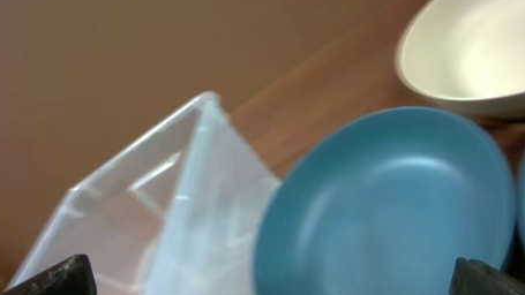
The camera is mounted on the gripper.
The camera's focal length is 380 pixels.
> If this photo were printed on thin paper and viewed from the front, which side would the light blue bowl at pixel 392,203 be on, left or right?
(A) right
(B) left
A
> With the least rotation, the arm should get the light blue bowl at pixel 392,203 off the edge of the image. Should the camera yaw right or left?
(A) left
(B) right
A
